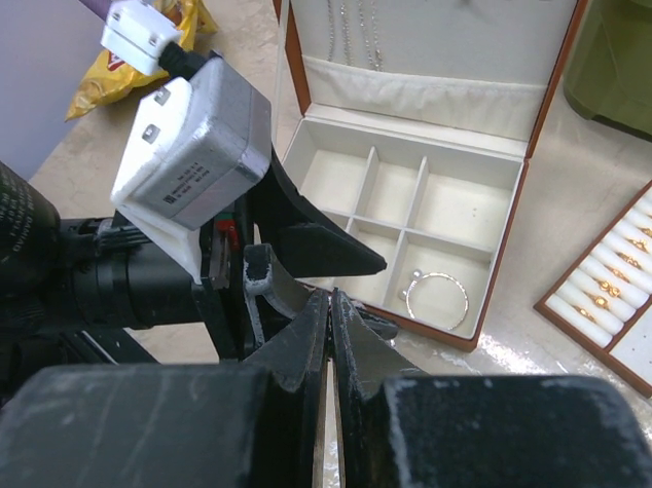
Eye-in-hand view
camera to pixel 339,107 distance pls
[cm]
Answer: 41.7 cm.
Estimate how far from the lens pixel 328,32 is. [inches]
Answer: 14.0 in.
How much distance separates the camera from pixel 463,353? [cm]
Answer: 36.9 cm.
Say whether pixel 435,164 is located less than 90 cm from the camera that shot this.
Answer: Yes.
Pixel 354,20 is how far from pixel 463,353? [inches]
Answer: 12.1 in.
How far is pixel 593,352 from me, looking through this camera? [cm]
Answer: 33.3 cm.
